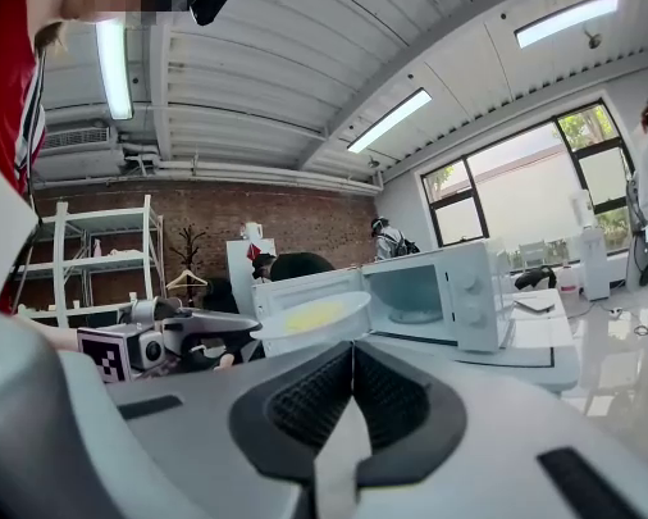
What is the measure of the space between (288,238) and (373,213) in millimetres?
1869

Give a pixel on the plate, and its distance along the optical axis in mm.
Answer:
(315, 317), 226 mm

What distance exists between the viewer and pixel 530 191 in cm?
162.8

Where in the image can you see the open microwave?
(436,295)

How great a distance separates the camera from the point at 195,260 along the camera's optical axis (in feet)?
7.054

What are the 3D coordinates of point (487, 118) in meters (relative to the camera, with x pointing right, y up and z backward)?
(2.180, 1.940, -1.683)

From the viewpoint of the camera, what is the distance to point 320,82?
4.694 ft

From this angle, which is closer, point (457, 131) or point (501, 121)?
point (501, 121)

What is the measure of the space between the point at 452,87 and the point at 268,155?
2.503 metres

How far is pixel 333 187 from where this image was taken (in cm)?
315.2

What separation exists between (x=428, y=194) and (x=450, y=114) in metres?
1.384

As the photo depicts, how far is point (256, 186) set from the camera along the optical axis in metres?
2.655

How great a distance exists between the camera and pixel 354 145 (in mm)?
2003

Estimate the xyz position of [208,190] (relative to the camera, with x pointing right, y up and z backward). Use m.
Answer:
(-1.546, 0.878, -2.320)

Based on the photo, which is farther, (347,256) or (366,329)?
(347,256)

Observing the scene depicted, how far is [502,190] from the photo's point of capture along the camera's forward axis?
1.960 m

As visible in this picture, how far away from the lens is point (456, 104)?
161.3 cm

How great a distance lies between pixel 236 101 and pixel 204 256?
1.736m

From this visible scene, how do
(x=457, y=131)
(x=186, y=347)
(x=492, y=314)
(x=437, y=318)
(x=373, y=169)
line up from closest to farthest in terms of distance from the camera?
(x=186, y=347) → (x=492, y=314) → (x=437, y=318) → (x=457, y=131) → (x=373, y=169)
